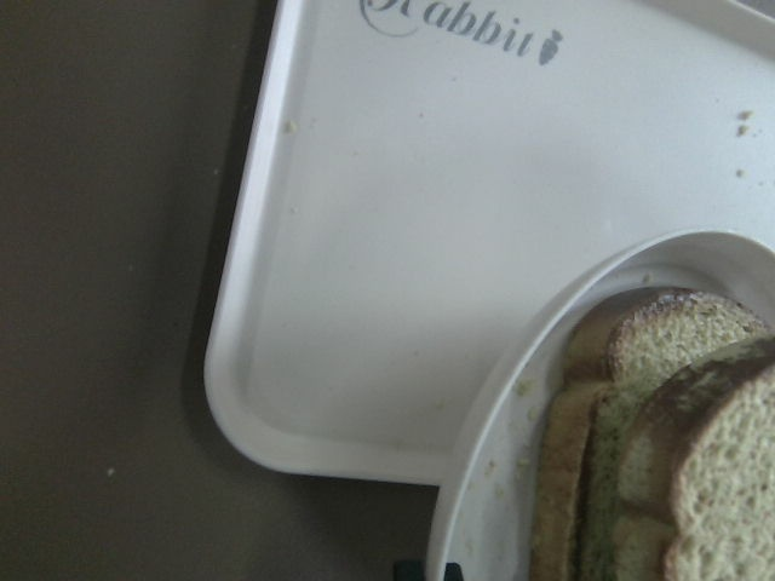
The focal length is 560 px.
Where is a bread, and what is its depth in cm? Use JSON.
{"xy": [642, 333], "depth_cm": 17.5}
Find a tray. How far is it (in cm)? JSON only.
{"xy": [448, 164], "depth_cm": 21.9}
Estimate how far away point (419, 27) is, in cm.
21.7
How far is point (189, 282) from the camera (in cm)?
19.0
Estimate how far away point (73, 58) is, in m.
0.182
